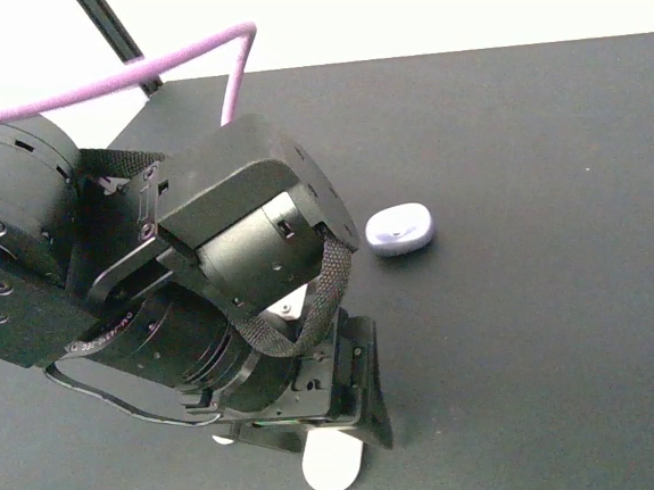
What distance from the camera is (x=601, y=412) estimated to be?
29.8 centimetres

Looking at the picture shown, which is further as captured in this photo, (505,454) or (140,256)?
(505,454)

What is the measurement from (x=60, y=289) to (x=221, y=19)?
0.709 meters

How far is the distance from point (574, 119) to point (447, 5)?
0.249 metres

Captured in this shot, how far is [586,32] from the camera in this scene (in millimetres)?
572

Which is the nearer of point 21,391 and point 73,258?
point 73,258

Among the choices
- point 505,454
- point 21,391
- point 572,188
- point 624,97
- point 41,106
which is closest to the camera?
point 41,106

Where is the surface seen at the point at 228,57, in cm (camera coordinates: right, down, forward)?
(-15.9, -30.6, 82.3)

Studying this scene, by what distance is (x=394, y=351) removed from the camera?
15.04 inches

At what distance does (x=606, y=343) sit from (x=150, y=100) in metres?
0.806

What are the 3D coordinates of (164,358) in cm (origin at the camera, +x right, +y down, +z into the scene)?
(-6.8, 4.8, 21.2)

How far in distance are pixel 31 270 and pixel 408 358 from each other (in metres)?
0.274

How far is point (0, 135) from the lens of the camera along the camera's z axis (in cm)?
16.8

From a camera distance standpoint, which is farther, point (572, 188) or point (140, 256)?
point (572, 188)

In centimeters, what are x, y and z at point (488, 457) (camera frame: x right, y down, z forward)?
(10.4, 13.7, 30.6)

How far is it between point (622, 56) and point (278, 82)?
0.461m

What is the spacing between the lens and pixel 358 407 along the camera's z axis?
0.853 ft

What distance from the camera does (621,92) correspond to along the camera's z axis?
1.549 feet

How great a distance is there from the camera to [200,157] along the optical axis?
0.186 meters

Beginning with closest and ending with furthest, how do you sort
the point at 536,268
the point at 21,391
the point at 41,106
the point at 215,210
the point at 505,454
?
1. the point at 41,106
2. the point at 215,210
3. the point at 505,454
4. the point at 536,268
5. the point at 21,391

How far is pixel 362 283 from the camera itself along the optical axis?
17.25 inches

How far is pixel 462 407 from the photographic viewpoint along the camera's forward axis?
0.334 meters

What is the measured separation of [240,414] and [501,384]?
0.594 ft
